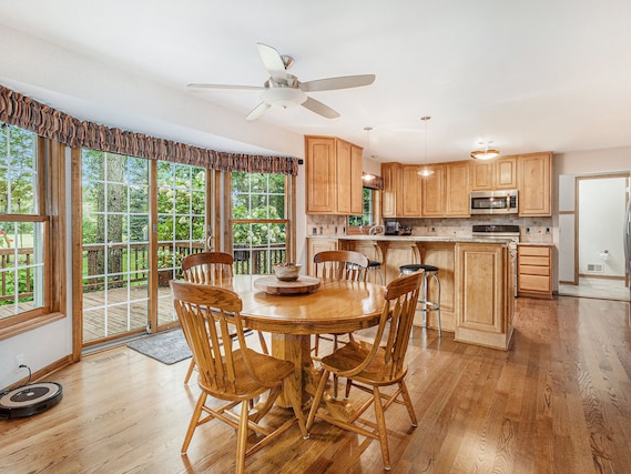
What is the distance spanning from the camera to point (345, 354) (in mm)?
2002

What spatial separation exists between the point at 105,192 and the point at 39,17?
63.2 inches

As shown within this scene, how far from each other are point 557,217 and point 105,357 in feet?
22.3

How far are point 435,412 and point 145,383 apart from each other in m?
2.06

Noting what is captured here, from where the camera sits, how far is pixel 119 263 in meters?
3.43

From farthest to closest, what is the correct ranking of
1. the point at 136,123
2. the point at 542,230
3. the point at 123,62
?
the point at 542,230, the point at 136,123, the point at 123,62

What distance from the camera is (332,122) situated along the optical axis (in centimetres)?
415

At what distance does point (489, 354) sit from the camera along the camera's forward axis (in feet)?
10.5

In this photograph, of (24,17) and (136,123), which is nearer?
(24,17)

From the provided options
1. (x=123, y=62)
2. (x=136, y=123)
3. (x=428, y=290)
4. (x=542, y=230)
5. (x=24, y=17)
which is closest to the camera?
(x=24, y=17)

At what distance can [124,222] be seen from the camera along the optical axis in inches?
136

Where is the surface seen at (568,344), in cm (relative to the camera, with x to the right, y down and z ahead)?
(252, 108, 347)

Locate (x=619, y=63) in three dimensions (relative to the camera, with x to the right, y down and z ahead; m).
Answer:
(2.31, -1.32, 2.65)

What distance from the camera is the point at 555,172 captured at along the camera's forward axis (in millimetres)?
5892

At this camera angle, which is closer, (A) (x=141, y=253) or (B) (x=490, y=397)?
(B) (x=490, y=397)

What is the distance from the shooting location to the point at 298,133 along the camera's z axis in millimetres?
4590

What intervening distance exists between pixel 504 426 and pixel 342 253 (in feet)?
5.29

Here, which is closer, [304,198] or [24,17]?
[24,17]

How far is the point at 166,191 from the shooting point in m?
3.76

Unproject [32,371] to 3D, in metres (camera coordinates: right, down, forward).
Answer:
(-2.10, 1.00, 2.49)

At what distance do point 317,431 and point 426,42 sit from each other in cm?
259

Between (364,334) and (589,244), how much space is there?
20.1ft

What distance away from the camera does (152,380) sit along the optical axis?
257 cm
